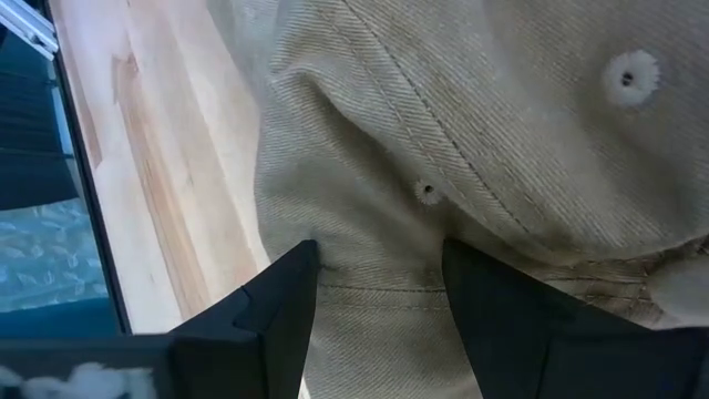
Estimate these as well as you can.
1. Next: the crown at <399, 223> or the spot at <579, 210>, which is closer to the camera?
the spot at <579, 210>
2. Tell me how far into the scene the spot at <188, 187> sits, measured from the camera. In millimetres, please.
217 mm
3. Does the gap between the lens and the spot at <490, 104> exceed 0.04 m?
yes
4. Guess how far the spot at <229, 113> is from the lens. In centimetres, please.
19.6 cm
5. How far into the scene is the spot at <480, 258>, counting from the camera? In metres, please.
0.090 m
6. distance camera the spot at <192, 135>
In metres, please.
0.215 m
